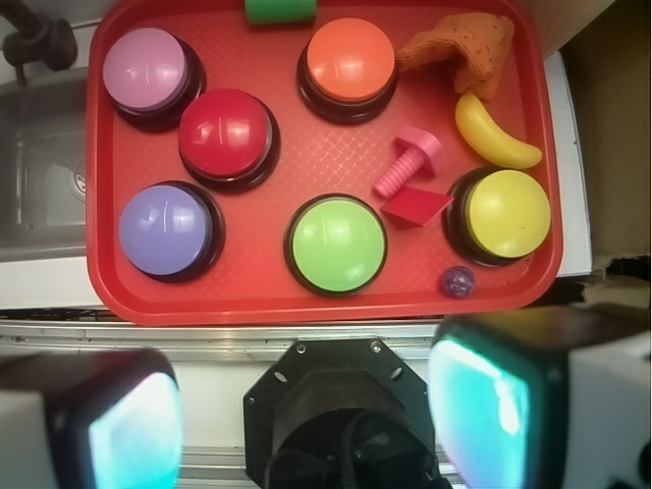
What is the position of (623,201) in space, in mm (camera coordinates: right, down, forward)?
(282, -43, 275)

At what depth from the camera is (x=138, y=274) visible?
0.934 feet

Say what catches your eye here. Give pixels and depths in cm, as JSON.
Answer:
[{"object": "smooth yellow banana", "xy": [494, 132], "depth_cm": 27.6}, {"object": "pink plastic bolt", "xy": [408, 161], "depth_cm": 27.2}, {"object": "glossy orange button", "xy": [349, 66], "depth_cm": 26.2}]

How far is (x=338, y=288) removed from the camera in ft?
0.863

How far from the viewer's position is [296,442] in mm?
193

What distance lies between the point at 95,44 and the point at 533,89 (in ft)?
1.316

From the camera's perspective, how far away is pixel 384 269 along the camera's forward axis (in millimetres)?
290

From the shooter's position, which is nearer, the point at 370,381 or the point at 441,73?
the point at 370,381

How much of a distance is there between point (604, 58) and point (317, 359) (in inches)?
15.24

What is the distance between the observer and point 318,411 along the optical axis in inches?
7.82

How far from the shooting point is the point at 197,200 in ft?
0.851

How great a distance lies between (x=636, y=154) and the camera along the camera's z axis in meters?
0.262

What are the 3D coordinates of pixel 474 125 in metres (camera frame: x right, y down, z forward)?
(0.140, -0.105, 0.279)

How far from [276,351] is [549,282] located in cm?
24.3

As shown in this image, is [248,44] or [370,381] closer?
[370,381]

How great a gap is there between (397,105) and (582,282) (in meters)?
0.242

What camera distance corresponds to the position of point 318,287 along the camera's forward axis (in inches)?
10.41
